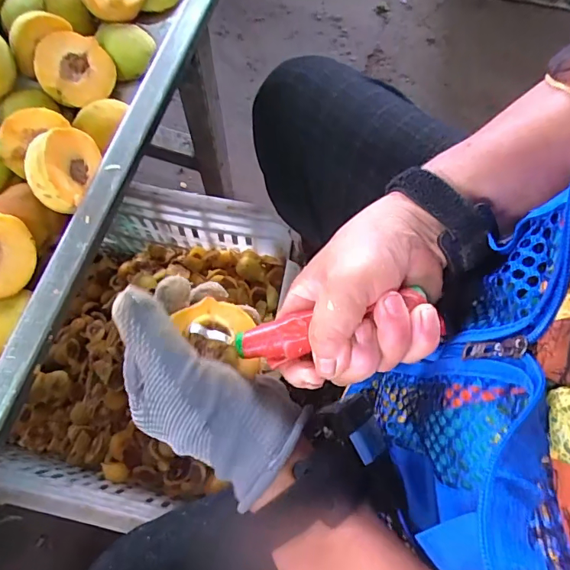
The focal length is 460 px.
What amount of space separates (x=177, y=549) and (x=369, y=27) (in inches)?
35.90

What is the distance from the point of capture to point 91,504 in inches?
16.70

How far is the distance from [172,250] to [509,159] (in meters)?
0.47

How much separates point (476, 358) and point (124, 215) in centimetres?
47.5

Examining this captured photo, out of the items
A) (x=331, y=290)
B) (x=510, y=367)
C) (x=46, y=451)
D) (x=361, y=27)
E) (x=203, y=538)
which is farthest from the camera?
(x=361, y=27)

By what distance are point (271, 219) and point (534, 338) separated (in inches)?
14.53

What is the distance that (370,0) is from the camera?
0.89 metres

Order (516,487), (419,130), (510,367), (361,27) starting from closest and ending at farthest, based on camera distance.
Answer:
(516,487), (510,367), (419,130), (361,27)

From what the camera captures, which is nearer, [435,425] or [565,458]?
[565,458]

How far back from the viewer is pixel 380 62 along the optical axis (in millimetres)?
882

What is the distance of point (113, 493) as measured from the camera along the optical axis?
473 millimetres

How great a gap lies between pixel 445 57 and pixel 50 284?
0.87m

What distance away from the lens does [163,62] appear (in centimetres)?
36.2

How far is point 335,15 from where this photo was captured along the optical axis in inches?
34.49

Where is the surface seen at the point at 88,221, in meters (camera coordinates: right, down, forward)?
(-0.138, -0.044, 0.320)

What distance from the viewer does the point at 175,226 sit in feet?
1.88

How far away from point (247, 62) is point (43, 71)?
0.57 meters

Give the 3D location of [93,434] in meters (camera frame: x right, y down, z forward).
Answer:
(-0.246, 0.192, 0.588)

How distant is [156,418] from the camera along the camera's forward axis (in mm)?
245

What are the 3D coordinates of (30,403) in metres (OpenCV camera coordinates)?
(-0.357, 0.166, 0.643)

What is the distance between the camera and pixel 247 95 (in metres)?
0.86

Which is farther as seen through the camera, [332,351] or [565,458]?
[332,351]
